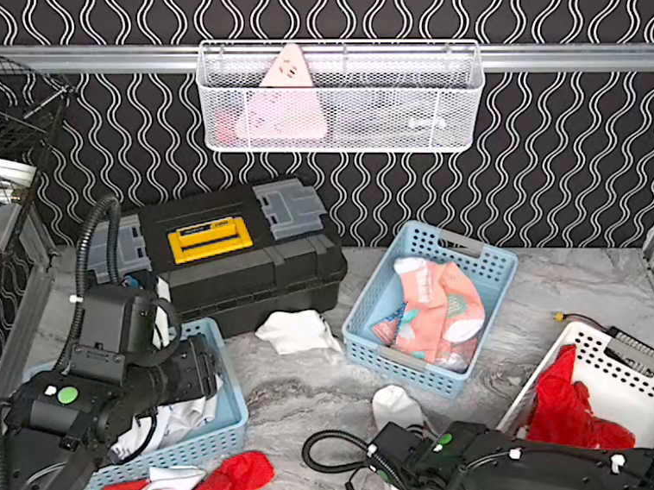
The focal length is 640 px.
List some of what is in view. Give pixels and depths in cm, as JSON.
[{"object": "pink triangle card", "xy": [286, 106], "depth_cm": 88.2}]
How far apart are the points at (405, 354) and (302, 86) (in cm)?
42.5
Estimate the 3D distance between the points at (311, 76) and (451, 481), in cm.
60.6
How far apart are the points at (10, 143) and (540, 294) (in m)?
0.910
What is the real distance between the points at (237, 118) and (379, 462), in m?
0.506
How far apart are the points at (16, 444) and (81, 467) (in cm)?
5.1
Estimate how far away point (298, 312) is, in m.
1.090
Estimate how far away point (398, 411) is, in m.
0.974
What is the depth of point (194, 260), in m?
0.976
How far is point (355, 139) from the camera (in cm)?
92.2
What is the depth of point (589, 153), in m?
1.108
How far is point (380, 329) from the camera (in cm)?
109.3
